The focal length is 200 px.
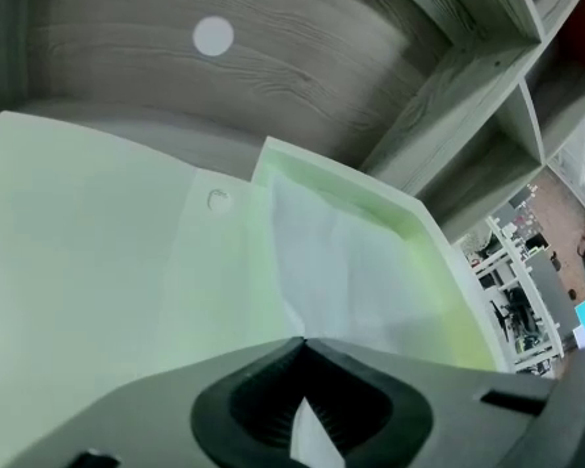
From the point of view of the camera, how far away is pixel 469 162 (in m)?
0.36

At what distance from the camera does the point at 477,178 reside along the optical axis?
1.146 feet

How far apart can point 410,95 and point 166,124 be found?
0.36 meters

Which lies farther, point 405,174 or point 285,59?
point 405,174

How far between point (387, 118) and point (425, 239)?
221 millimetres

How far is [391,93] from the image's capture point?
0.841 feet

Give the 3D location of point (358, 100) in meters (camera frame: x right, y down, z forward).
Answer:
(0.098, -0.207, 0.266)

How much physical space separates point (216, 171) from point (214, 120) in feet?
0.41

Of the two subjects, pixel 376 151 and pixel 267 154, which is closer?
pixel 267 154

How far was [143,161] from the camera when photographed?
0.16 m

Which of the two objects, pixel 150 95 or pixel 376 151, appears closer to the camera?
pixel 150 95

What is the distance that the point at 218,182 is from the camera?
0.18m

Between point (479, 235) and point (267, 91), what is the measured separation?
2890mm

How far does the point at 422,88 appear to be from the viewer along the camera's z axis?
0.793 ft

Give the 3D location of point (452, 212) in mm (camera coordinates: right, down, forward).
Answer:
(391, -58, 402)

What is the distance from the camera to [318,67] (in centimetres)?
22.7

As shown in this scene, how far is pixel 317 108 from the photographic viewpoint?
0.27m
